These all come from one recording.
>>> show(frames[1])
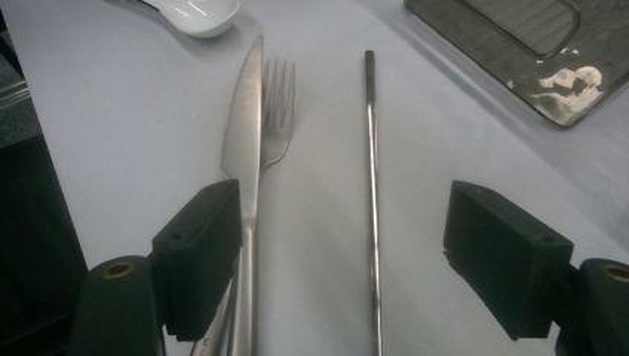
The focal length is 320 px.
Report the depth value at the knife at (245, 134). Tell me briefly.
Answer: Estimated at 17.9cm.
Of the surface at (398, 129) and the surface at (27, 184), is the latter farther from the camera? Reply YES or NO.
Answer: YES
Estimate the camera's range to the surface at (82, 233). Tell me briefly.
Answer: 17.3cm from the camera.
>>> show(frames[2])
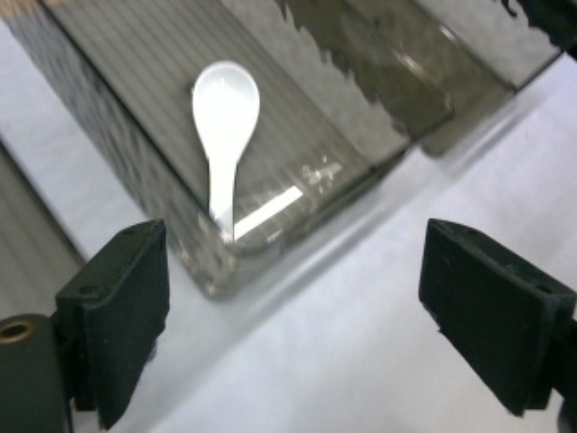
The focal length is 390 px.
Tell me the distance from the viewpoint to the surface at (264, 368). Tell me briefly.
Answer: 20.1cm from the camera.
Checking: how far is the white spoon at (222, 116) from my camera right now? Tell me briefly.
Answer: The depth is 24.0cm.
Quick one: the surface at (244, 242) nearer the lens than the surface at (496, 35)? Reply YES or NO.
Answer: YES
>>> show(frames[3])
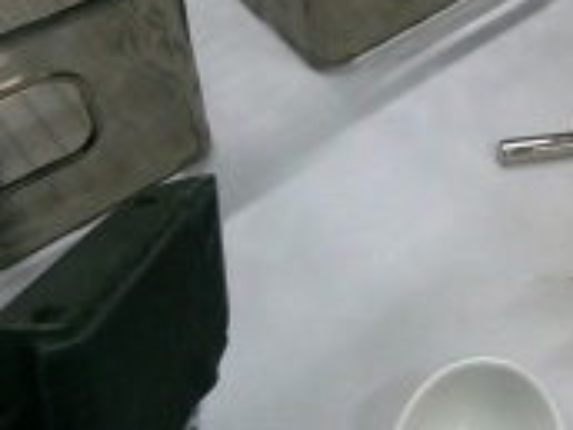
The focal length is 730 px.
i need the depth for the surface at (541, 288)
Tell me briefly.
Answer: Estimated at 21.2cm.
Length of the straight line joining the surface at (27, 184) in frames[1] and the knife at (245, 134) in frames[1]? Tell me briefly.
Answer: Straight line: 19.1cm.
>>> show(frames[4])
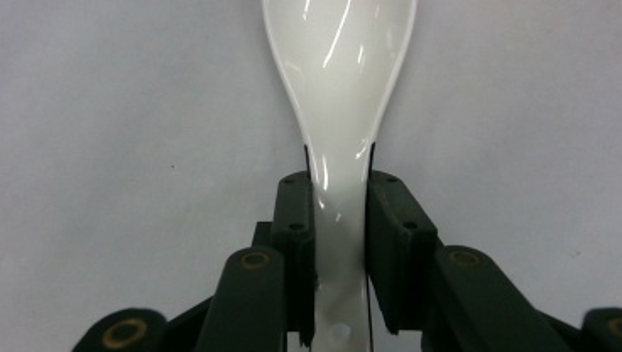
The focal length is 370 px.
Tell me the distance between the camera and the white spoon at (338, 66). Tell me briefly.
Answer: Roughly 9.0cm.
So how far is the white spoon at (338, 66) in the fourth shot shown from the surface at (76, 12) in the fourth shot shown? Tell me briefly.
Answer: 8.5cm
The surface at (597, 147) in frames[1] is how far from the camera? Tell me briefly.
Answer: Looks like 19.2cm.
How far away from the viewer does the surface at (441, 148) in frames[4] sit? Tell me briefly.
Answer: That's 11.6cm.
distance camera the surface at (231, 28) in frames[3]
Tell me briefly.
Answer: Depth: 28.0cm.
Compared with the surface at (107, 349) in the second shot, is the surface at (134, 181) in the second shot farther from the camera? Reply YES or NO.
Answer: YES
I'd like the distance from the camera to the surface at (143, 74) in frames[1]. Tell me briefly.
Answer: Depth: 22.5cm.
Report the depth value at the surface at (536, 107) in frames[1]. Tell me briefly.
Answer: Close to 19.9cm.
